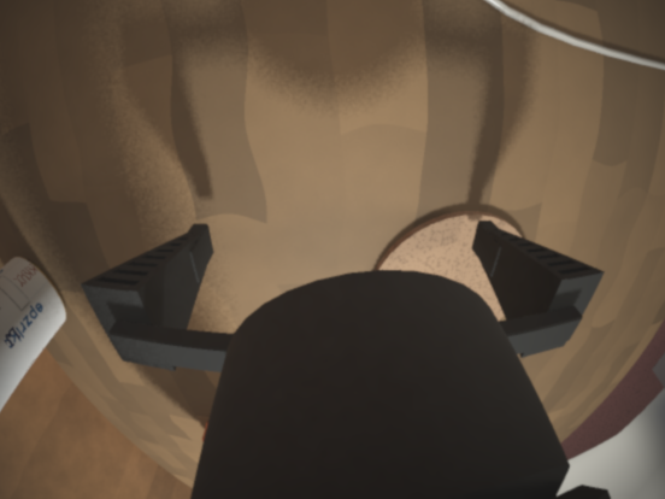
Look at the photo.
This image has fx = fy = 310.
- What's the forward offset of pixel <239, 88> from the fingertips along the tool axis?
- 17 mm in the pointing direction.
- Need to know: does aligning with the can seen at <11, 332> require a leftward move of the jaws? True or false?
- True
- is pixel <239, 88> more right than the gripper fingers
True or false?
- False
